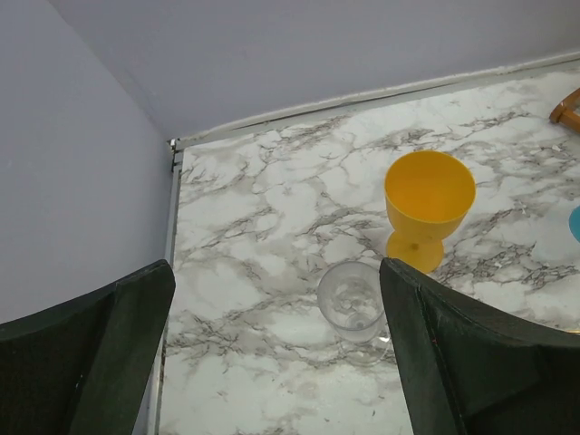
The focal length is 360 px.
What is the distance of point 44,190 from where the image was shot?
39.8 centimetres

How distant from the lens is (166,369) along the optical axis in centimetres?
48.7

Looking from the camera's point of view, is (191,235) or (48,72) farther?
(191,235)

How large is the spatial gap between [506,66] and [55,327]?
72.2 cm

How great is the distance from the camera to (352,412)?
1.361 feet

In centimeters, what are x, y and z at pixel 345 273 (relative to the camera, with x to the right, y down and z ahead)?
(6.9, 6.7, 47.0)

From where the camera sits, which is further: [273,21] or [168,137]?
[168,137]

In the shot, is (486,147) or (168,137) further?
(168,137)

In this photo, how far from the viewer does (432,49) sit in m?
0.57

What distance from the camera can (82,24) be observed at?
49.1 cm

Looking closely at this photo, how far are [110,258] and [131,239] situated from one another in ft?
0.20

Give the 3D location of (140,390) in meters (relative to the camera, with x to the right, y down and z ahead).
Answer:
(-0.050, 0.055, 0.115)

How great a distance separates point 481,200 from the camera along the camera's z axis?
1.625 feet

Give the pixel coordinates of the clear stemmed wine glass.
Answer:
(352,304)

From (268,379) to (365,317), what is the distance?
0.483 ft

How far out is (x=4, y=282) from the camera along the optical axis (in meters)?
0.34

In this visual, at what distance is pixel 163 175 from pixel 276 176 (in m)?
0.23

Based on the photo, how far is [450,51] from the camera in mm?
574
